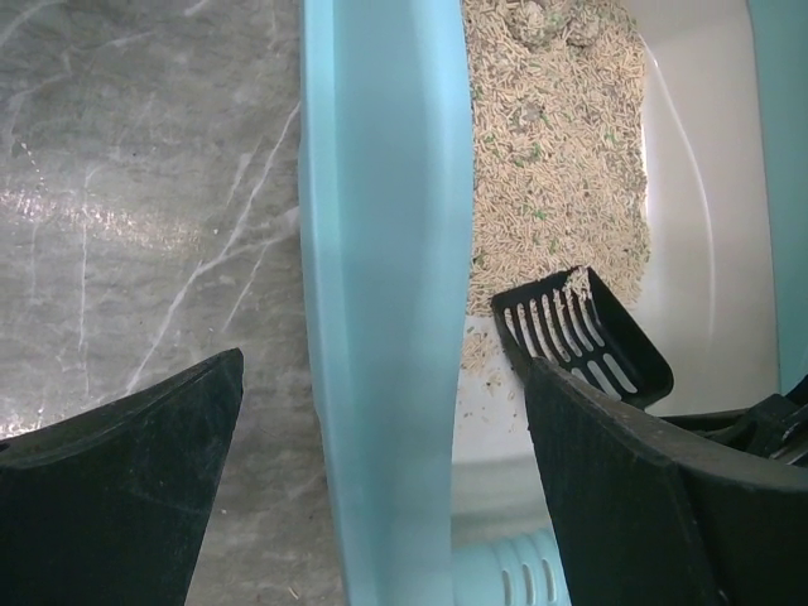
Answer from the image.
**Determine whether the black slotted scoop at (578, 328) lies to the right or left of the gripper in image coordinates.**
Right

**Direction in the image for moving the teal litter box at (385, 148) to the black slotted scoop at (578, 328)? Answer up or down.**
Down

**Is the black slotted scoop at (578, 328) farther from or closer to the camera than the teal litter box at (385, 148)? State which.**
Farther

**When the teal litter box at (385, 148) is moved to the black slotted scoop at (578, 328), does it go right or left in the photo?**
Right

